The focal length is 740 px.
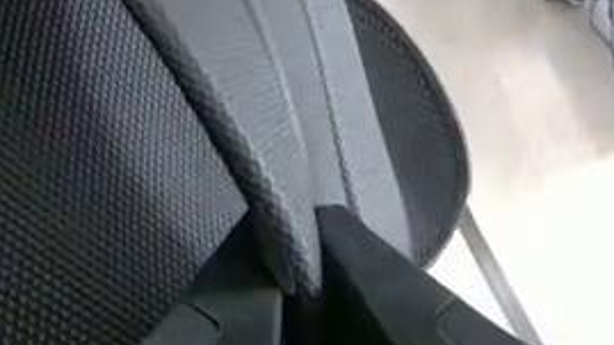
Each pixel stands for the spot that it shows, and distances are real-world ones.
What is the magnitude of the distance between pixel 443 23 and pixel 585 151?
617 millimetres

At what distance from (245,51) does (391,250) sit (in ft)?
0.10

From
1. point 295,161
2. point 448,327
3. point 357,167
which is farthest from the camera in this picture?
point 357,167

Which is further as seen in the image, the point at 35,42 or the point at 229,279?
the point at 35,42

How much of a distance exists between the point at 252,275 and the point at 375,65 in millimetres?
92

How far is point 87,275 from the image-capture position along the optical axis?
0.13m

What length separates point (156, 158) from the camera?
0.14 meters

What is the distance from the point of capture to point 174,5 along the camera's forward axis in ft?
0.28

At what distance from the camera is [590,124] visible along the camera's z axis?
2.46 meters

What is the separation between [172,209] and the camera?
0.454 feet

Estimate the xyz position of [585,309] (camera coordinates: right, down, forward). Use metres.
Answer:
(0.730, 0.357, 2.068)

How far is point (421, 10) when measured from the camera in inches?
84.41

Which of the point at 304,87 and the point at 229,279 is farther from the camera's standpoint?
the point at 304,87

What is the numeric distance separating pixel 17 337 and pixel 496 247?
1899 mm

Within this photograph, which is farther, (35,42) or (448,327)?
(35,42)

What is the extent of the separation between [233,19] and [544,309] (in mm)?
1993

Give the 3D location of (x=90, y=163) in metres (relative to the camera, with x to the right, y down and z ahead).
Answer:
(-0.040, -0.002, 0.133)

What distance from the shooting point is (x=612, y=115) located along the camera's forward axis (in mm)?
2573

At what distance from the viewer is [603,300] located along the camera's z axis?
7.010 ft

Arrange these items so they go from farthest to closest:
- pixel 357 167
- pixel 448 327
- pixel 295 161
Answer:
pixel 357 167
pixel 295 161
pixel 448 327

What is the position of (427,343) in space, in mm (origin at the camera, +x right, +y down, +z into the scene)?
(10, 15, 68)

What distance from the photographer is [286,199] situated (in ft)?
0.28
